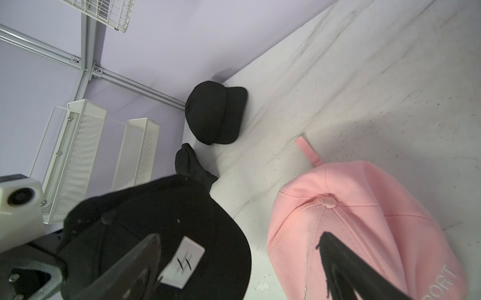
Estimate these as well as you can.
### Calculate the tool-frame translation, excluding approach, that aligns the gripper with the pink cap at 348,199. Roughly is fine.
11cm right, 4cm down

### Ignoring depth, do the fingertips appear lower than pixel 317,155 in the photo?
yes

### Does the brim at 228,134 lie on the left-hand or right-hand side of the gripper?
left

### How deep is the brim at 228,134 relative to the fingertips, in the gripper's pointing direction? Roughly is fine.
about 42cm

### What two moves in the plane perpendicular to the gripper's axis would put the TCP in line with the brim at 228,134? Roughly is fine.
3cm left, 11cm down

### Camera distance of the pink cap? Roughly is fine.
about 18cm

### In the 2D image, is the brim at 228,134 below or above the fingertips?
above

